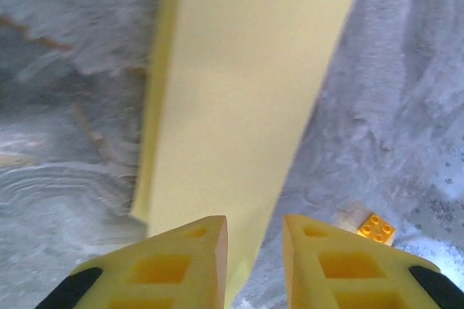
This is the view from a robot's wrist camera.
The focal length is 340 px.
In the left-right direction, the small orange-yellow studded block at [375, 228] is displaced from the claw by 14.6 centimeters right.
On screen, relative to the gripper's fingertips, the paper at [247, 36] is higher.
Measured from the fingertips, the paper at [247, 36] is 7.0 centimeters away.
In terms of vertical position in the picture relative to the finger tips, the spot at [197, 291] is further down.
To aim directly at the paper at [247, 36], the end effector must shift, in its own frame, up.
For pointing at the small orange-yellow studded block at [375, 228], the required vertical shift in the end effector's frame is down.
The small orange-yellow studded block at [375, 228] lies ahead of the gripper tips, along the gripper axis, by 23.3 centimeters.
